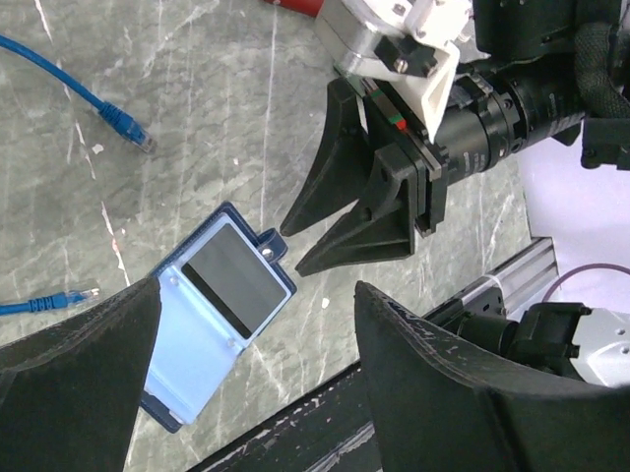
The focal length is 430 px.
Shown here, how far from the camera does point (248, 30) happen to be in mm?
368

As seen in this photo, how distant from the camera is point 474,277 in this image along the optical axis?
23.11 inches

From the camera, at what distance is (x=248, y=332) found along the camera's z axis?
348mm

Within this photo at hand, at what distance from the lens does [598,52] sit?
229mm

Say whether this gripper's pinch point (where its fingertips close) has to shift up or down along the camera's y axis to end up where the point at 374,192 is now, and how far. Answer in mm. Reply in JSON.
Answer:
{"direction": "up", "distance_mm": 43}

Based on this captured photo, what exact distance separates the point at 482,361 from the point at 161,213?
0.277 meters

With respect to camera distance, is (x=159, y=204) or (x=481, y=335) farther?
(x=481, y=335)

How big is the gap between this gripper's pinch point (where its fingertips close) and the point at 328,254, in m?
0.144

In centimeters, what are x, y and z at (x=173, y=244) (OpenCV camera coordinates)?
(-10.9, 0.6, 32.0)

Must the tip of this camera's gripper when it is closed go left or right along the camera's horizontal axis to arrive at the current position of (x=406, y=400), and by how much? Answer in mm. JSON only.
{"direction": "right", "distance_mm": 40}

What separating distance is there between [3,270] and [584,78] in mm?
353

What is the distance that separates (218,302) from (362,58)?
0.217 meters

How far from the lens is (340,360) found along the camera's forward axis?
42.8 centimetres

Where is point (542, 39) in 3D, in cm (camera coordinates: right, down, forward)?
(11.8, -10.2, 23.3)

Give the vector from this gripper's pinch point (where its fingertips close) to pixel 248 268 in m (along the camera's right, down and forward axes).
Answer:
(-0.034, 0.009, 0.198)

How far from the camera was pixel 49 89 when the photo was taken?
0.873 feet

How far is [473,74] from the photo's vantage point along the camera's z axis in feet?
0.831

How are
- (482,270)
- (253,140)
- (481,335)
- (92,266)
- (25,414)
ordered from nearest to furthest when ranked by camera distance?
(25,414)
(92,266)
(253,140)
(481,335)
(482,270)

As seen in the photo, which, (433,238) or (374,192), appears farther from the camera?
(433,238)

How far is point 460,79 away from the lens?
254 millimetres

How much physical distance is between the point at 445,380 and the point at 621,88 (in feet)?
0.807

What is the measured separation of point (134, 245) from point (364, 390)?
28.2 centimetres

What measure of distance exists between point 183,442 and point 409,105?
0.290 metres

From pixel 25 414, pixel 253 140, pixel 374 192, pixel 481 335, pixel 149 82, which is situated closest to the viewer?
pixel 25 414

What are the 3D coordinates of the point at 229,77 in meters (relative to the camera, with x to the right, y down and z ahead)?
(-0.072, -0.135, 0.355)

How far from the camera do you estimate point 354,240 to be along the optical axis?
0.921ft

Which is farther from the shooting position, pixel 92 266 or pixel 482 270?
pixel 482 270
